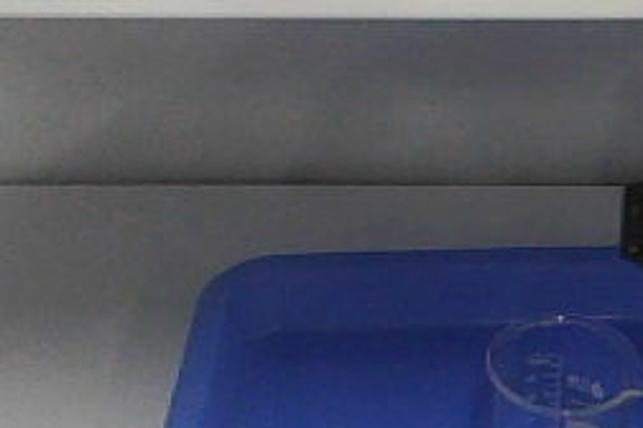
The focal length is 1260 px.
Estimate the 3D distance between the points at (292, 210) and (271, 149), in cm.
4.7
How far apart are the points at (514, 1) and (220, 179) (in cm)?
47.2
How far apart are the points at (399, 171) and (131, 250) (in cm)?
16.5
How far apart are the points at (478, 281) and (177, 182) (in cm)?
22.5
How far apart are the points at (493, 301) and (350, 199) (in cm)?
14.6
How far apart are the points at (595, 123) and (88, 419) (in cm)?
32.8
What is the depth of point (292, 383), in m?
0.582
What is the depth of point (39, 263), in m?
0.672
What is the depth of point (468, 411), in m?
0.564
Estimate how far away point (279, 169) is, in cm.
75.2
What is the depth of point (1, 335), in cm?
61.9
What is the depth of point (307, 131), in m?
0.744
